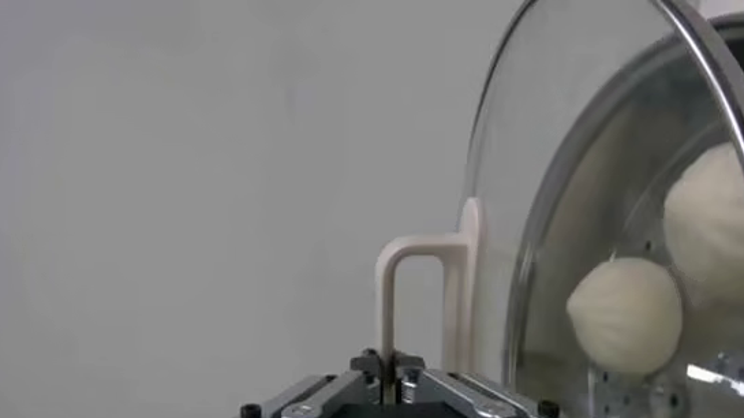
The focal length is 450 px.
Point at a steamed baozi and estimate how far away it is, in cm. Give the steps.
Position in the image: (624, 316)
Edge pixels: (624, 258), (624, 374)
Apparent size = 374 - 258 = 116 px
True size ≈ 7.5 cm
Depth = focal length * true size / apparent size = 450 * 7.5 / 116 = 29.1 cm
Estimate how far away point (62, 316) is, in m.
0.555
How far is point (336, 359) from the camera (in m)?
0.577
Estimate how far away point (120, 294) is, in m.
0.553
